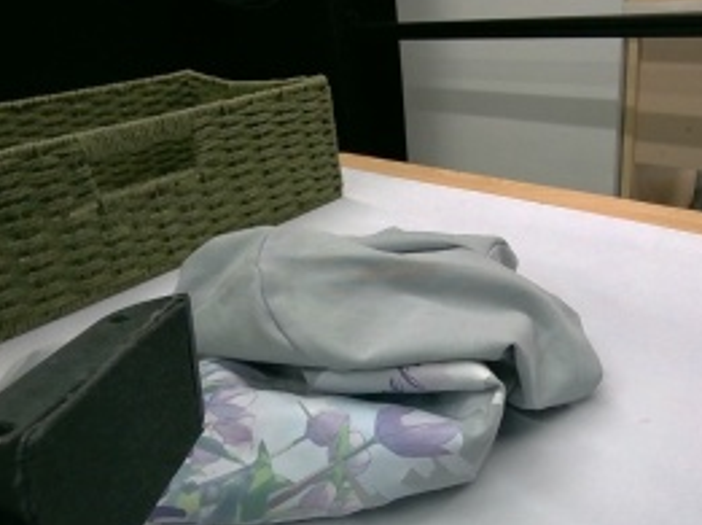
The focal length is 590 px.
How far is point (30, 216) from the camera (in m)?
0.392
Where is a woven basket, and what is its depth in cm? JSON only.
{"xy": [39, 200], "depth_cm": 39.2}
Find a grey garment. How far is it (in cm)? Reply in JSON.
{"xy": [318, 300], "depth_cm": 24.9}
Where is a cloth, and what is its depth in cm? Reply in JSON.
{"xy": [377, 335], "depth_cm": 24.1}
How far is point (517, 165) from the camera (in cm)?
164.8
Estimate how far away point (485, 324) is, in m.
0.248
